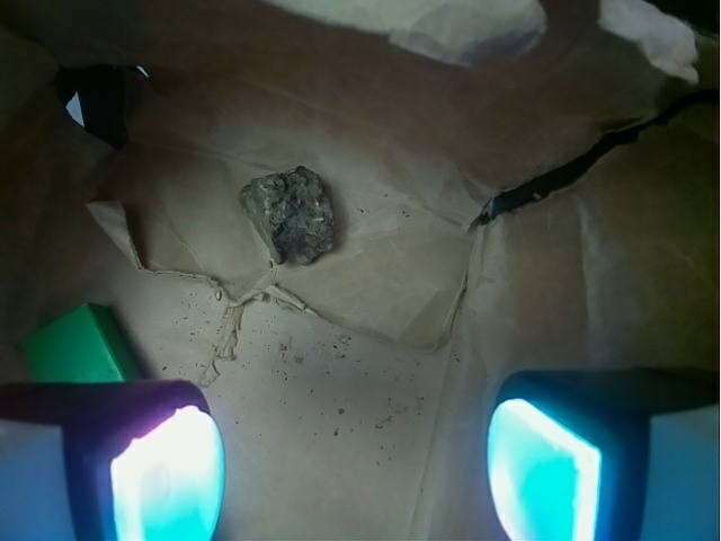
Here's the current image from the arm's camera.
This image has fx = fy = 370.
the spot at pixel 116,245 depth: 156 mm
depth reading for the spot at pixel 277,378: 145 mm
measured depth of the spot at pixel 446,401: 138 mm
measured depth of the spot at pixel 204,158: 160 mm
estimated 3D distance, the spot at pixel 355,287 to the spot at pixel 56,157: 140 mm
